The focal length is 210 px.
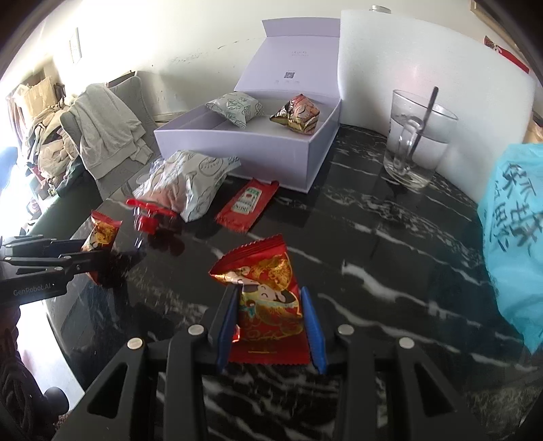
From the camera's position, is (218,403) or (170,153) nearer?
(218,403)

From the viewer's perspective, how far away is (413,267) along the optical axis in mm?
151

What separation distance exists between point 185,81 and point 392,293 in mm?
993

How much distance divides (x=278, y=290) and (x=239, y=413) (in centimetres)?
8.5

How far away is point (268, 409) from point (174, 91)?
108.9cm

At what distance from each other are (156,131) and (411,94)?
0.353m

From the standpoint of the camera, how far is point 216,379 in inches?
4.28

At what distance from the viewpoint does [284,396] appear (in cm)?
10.1

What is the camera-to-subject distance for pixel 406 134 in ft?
0.547

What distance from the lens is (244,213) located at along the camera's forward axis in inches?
7.63

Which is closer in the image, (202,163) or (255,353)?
(255,353)

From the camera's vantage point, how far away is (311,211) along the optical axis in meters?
0.199

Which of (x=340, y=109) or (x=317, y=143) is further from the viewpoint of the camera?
(x=340, y=109)

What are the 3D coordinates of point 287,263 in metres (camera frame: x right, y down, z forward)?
(0.011, 0.017, 0.126)

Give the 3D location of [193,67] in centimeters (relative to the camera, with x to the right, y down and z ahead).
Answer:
(-31.1, -68.0, 60.2)

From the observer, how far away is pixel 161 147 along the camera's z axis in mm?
256

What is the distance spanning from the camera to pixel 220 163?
7.68 inches

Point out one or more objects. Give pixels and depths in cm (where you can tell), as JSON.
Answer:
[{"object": "open lilac box", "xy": [251, 149], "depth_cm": 20.2}, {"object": "small red toy", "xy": [147, 211], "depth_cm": 18.8}, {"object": "red ketchup sachet", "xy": [247, 205], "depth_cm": 19.8}, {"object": "blue bag", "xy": [512, 233]}, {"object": "pale leaf-print packet", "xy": [235, 107], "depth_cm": 30.4}, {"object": "gold-red packet", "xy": [297, 113], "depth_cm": 27.4}]
